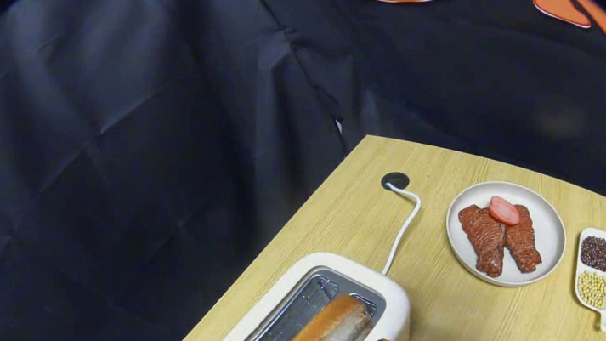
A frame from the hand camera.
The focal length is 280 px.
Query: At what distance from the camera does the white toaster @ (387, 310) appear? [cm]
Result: Depth: 18 cm.
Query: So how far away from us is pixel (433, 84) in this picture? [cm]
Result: The camera is 64 cm from pixel (433, 84).
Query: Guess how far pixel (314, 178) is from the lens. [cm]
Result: Estimated at 106 cm.
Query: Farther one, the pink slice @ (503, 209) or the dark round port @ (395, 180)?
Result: Looks like the dark round port.
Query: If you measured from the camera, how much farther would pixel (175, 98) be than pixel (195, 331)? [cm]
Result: Depth difference is 31 cm.
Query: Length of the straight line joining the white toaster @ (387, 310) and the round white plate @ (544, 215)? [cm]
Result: My estimate is 37 cm.
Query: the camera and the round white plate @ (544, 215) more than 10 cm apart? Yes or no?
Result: Yes.
